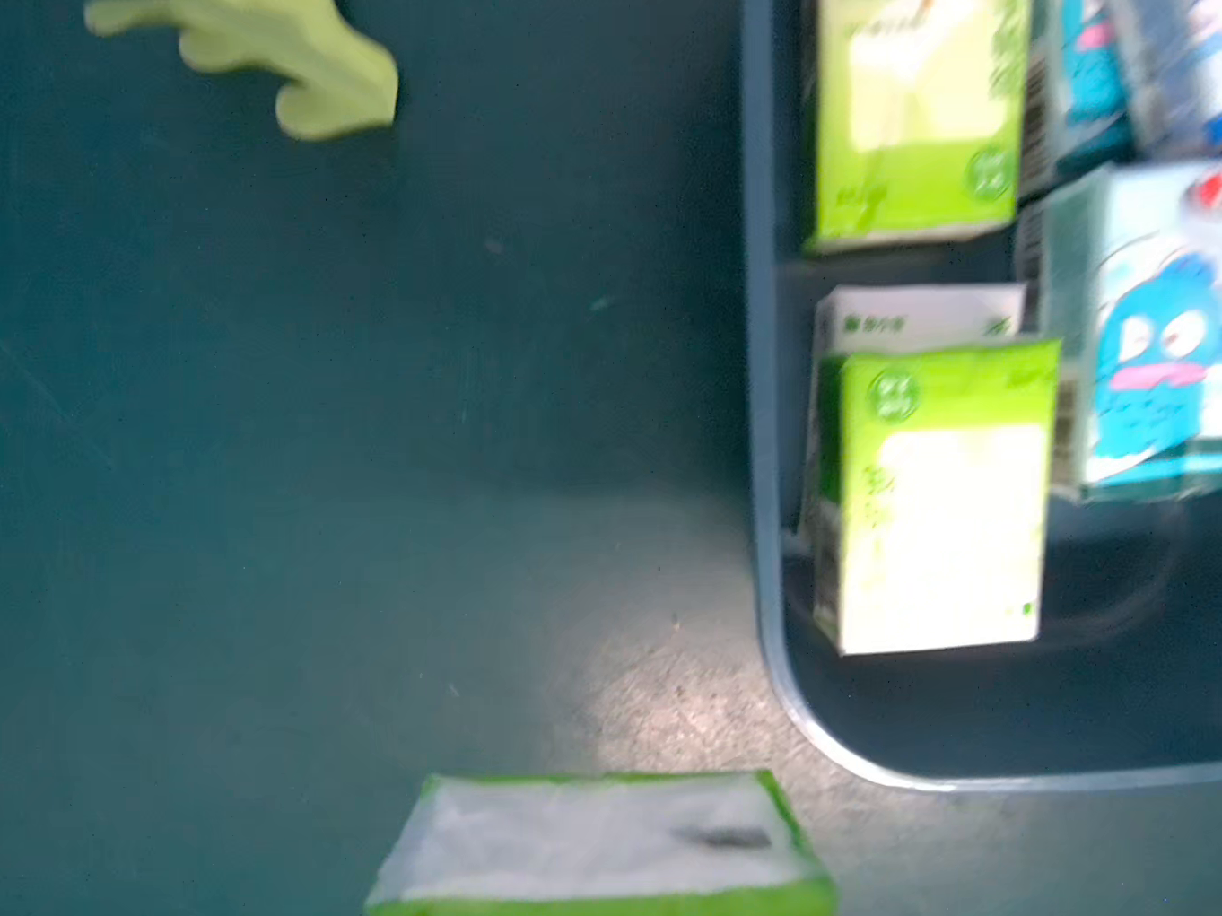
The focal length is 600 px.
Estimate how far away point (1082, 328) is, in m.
0.149
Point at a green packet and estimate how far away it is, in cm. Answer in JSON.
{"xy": [918, 14], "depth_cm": 15.1}
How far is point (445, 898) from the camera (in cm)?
6.6
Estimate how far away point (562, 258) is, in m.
0.196
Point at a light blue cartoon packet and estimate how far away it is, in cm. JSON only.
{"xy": [1175, 261], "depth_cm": 14.0}
